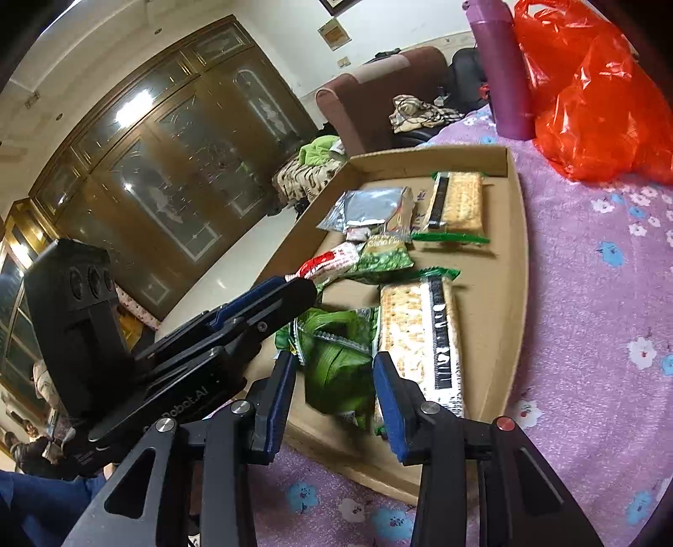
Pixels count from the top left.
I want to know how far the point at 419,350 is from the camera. 13.4 cm.
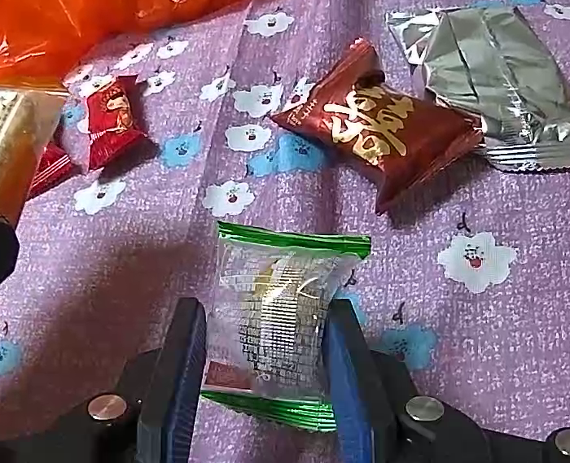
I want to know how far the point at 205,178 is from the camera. 21.3 cm.
